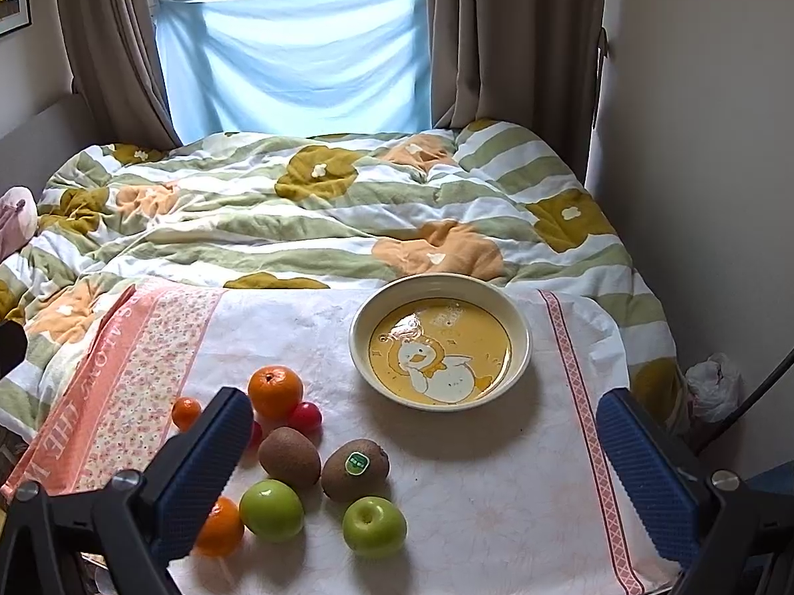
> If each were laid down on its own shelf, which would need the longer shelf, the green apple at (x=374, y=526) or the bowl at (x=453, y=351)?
the bowl
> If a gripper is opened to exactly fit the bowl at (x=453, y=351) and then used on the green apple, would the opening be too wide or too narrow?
too wide
